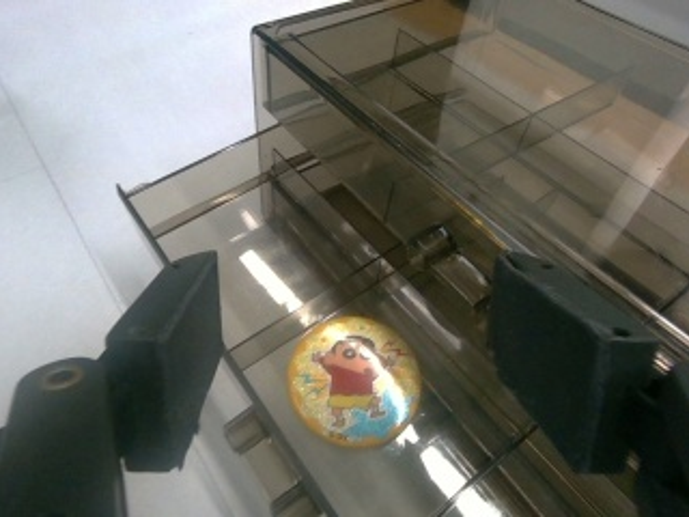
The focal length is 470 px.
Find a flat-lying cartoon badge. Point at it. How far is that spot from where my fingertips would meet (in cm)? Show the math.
Where the fingertips would meet: pixel (350, 285), depth ≈ 11.2 cm
Flat-lying cartoon badge: pixel (354, 369), depth ≈ 15.4 cm
Forward = object depth − fingertip depth = 15.4 − 11.2 = 4.2 cm
Right of the fingertips ≈ 0.5 cm
Down from the fingertips ≈ 3.0 cm
Distance = √(forward² + right² + down²) = √(4.2² + 0.5² + 3.0²) = 5.2 cm
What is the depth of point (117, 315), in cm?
21.2
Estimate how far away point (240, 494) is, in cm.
16.7
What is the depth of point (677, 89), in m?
0.164
